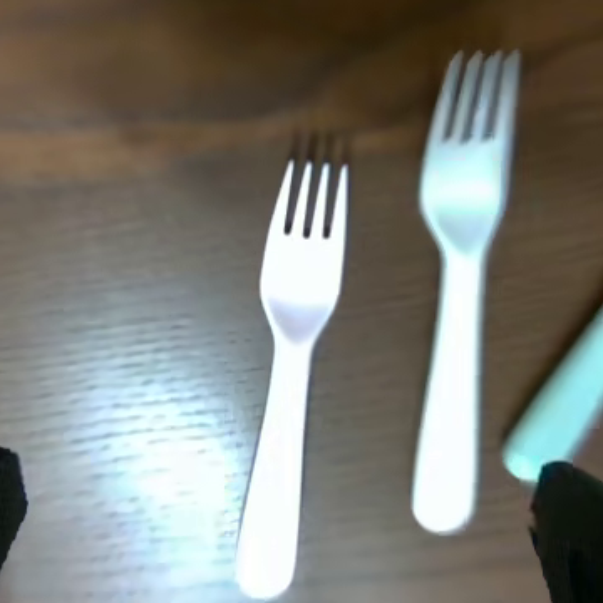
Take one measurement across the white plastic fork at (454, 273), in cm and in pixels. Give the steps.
Physical size ≈ 16.3 cm
Opposite edges: (427, 528), (478, 54)
Size in the image = sqrt((478 - 427)^2 + (528 - 54)^2) = 477 px
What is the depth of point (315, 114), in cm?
16.5
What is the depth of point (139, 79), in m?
0.16
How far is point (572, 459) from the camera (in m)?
0.20
